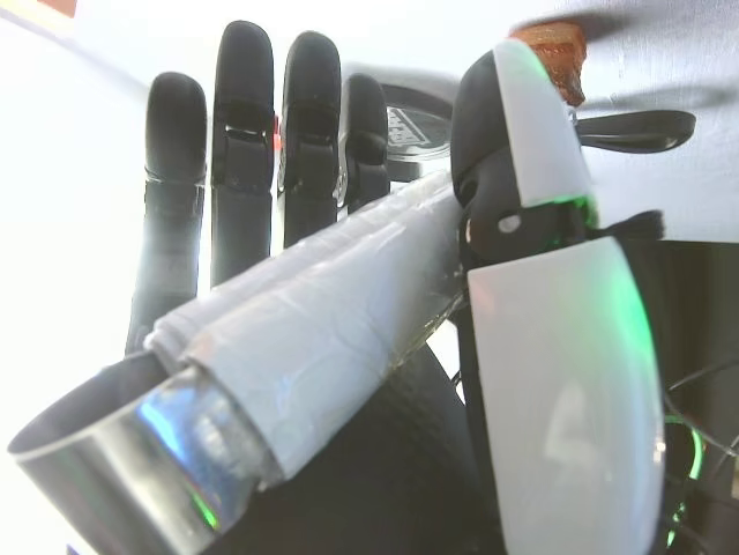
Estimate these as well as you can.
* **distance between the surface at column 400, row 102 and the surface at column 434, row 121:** 2.7 cm
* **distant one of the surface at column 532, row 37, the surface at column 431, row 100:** the surface at column 431, row 100
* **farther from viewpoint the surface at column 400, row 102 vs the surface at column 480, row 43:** the surface at column 400, row 102
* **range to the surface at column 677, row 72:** 18.2 cm
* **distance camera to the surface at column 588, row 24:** 16.4 cm
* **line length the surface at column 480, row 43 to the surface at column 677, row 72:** 10.5 cm
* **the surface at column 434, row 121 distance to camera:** 25.1 cm
